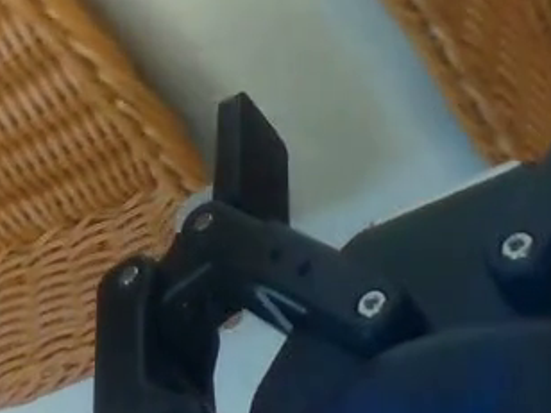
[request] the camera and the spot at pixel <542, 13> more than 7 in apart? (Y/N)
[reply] Y
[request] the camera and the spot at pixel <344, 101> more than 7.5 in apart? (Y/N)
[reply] Y
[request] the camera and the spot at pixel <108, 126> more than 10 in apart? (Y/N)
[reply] Y
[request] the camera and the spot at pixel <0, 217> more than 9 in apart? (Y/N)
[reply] Y
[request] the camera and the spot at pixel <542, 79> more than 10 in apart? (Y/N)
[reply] Y
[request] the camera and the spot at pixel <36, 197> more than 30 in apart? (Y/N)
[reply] N
